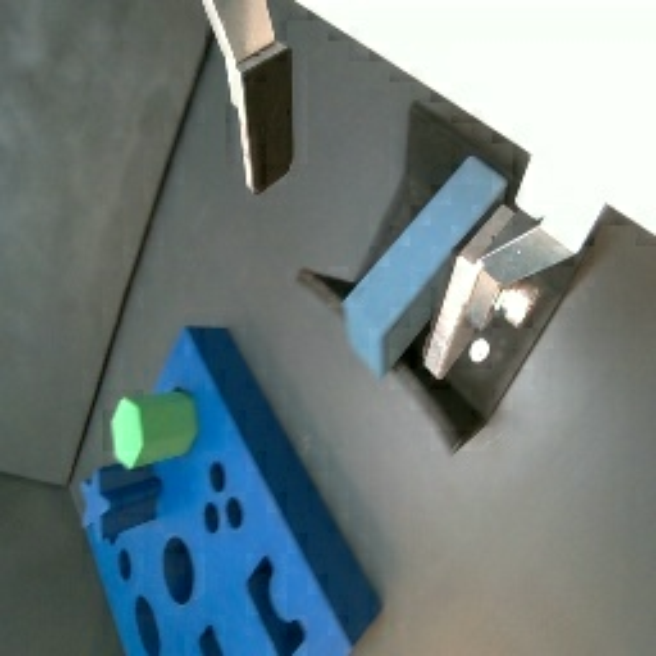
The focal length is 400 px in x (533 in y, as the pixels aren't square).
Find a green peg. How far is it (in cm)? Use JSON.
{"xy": [147, 429], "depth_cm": 29.7}
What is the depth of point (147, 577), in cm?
36.7
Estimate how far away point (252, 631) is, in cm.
29.6
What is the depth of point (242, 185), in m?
0.379
